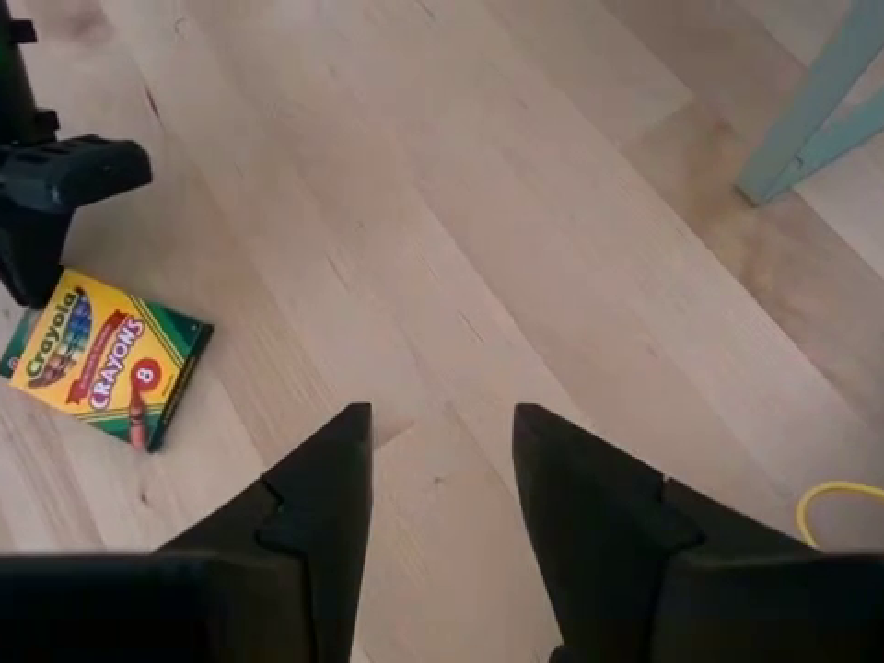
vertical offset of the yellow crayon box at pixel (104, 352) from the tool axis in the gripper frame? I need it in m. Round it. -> Down: 0.07 m.
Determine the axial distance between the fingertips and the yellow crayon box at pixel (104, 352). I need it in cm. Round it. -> 20 cm.
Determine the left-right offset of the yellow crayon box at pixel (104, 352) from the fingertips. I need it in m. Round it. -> Left: 0.17 m.
